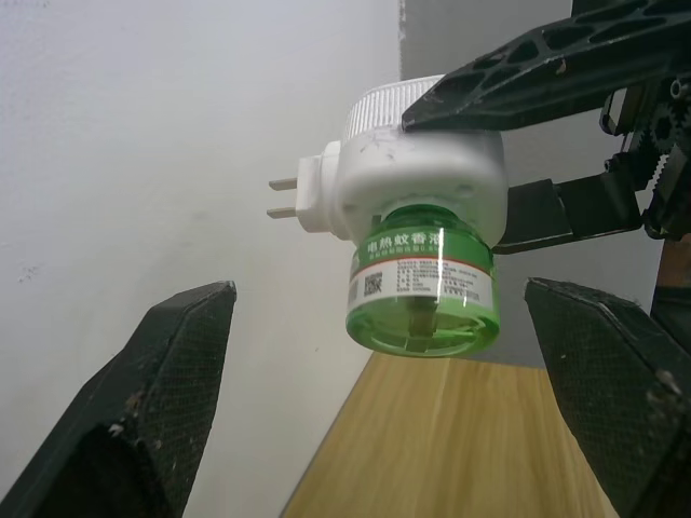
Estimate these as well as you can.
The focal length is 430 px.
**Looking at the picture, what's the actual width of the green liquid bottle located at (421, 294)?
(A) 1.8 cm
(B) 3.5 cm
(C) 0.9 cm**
(B) 3.5 cm

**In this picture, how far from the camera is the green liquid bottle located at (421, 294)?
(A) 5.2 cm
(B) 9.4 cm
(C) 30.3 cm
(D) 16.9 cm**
(B) 9.4 cm

